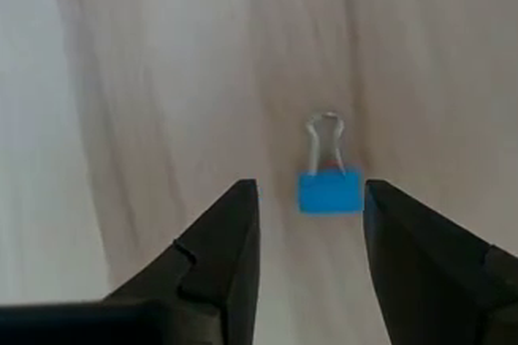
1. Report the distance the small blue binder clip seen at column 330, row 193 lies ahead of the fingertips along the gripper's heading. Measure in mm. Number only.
16
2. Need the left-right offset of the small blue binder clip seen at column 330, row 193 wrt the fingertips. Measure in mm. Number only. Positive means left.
-5
